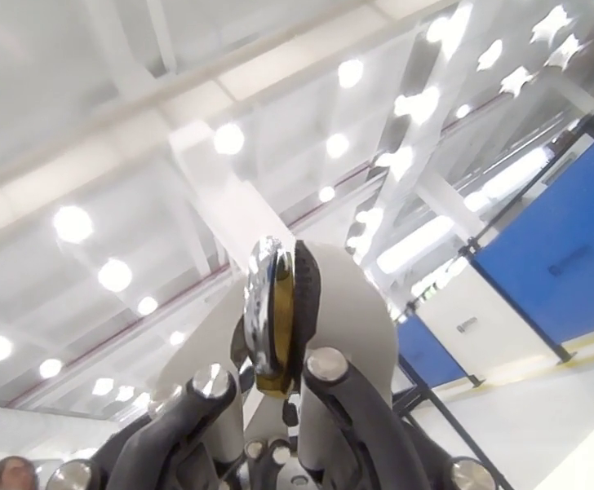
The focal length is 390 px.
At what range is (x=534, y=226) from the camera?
2575mm

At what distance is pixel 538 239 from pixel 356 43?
9.970 feet

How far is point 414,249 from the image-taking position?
279.90 inches

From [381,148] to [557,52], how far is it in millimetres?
3092

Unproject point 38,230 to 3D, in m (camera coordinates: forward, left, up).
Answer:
(4.070, 2.763, 0.172)

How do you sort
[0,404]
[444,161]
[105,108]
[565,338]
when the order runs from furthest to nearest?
[444,161]
[0,404]
[105,108]
[565,338]

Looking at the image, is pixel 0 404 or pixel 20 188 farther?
pixel 0 404

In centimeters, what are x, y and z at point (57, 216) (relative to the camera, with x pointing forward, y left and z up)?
(407.3, 254.5, 31.7)

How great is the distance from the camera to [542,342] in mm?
3007

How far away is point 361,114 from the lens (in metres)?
5.750

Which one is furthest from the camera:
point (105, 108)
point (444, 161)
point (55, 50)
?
point (444, 161)

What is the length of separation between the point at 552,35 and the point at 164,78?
586.7 centimetres

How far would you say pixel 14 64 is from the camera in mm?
3312

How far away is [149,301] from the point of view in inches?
232.80

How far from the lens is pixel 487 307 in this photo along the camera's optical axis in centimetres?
330.3

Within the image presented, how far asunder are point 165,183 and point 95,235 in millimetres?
1026

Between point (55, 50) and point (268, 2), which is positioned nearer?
point (55, 50)

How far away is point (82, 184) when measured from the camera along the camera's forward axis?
370.0cm

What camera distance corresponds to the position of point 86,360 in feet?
19.057

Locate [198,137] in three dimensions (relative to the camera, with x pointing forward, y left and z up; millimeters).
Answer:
(4002, 988, 1090)

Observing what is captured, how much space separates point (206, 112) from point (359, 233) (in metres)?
4.113

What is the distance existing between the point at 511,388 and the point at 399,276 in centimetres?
389.4

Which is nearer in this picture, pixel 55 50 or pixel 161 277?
pixel 55 50
